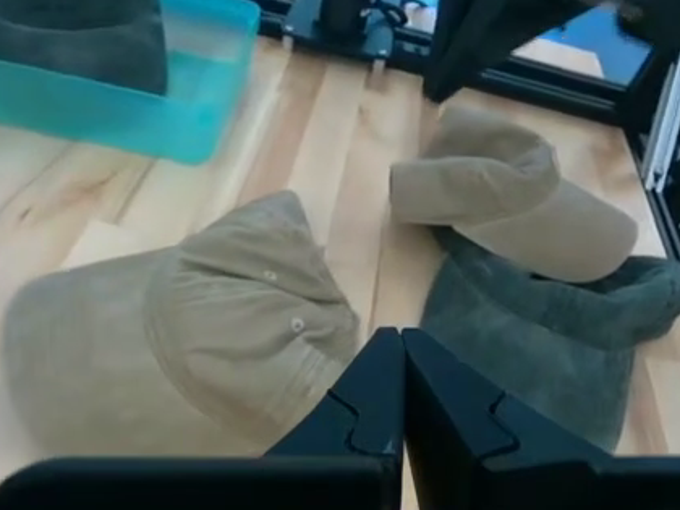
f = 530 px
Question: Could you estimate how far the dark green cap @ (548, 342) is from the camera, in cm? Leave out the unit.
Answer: 35.1

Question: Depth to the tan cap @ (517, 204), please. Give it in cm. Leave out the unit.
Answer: 40.0

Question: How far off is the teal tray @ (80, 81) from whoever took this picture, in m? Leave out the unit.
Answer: 0.391

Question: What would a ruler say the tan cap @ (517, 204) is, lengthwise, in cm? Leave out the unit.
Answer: 18.7

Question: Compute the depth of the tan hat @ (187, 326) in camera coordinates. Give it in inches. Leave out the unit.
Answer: 11.5

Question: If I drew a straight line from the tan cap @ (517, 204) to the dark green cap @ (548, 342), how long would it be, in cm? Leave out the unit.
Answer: 10.9

